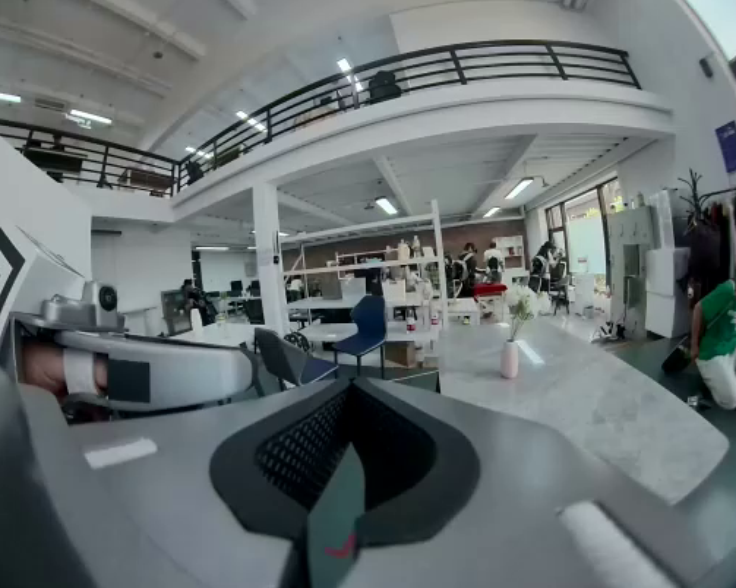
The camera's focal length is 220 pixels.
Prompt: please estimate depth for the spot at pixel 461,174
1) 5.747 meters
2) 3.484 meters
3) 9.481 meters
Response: 2)

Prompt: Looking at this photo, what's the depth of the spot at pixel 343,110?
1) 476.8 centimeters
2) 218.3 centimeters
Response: 2)

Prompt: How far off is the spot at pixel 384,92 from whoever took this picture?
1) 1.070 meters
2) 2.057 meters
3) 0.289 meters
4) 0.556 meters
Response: 2)

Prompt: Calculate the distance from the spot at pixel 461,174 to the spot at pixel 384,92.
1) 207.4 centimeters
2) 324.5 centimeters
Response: 1)

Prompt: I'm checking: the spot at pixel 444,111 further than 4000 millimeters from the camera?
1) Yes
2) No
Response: 2)

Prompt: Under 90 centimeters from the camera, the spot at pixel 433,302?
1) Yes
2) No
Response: 2)

